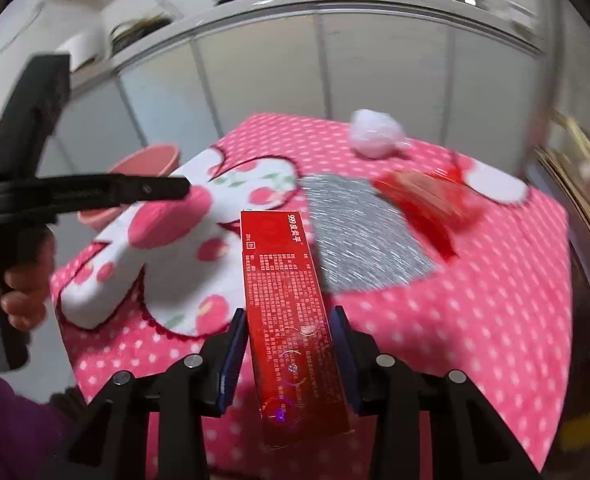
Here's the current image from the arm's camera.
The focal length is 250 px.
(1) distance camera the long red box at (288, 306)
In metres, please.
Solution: 0.120
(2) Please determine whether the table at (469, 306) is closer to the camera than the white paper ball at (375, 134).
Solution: yes
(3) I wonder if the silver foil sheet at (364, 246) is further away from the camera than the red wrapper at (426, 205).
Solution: yes
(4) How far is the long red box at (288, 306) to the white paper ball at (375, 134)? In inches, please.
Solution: 8.7
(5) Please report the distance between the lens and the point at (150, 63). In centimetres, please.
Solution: 61.2
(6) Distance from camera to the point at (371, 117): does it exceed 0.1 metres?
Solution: yes
